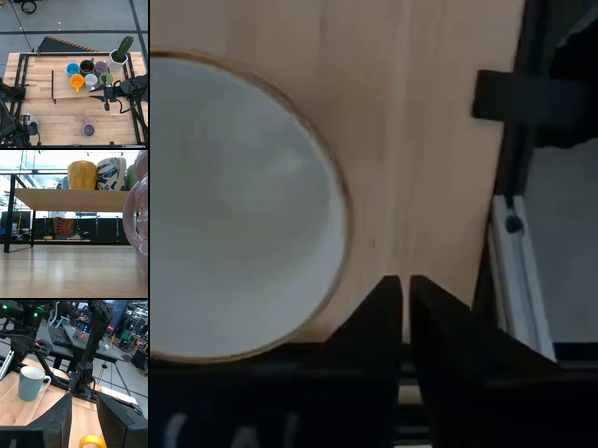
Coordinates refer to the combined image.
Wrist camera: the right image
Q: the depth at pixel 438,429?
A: Approximately 0.078 m.
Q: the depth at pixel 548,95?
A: Approximately 0.226 m.
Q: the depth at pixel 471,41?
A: Approximately 0.218 m.
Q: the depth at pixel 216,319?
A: Approximately 0.127 m.
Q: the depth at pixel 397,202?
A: Approximately 0.246 m.
